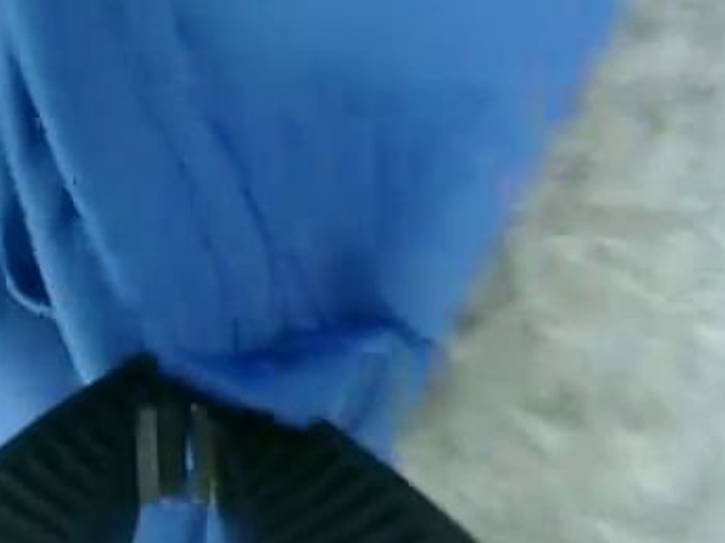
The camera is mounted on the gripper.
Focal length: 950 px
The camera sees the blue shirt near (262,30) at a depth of 13 centimeters.
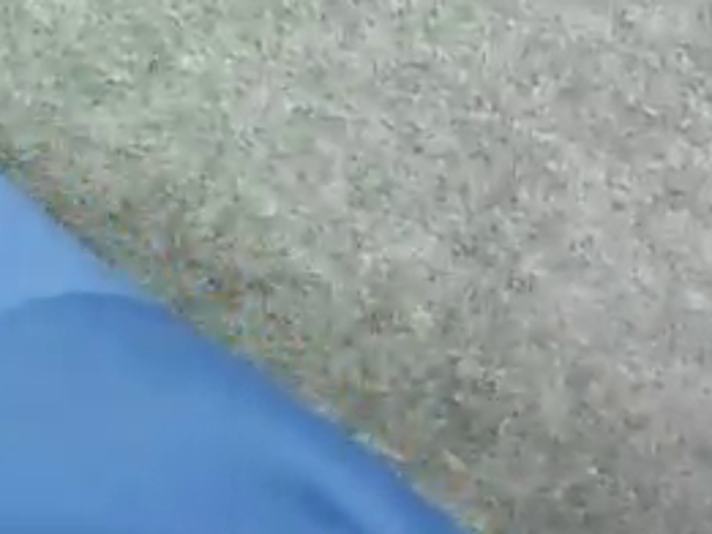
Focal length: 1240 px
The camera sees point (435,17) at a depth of 34 centimeters.
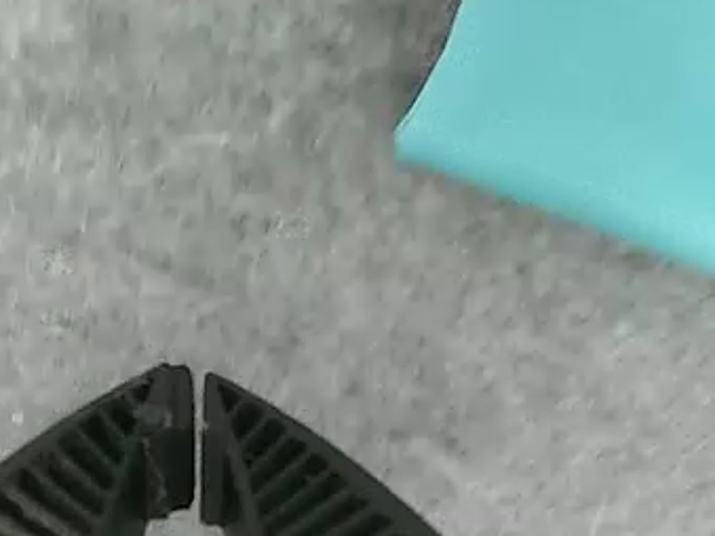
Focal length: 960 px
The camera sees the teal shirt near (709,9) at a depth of 21 centimeters.
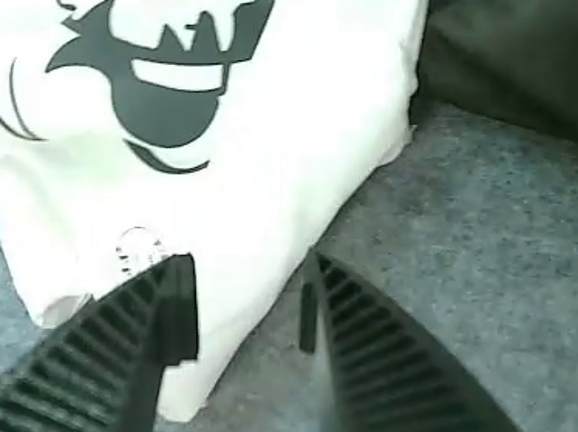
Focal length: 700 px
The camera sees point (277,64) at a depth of 22 centimeters.
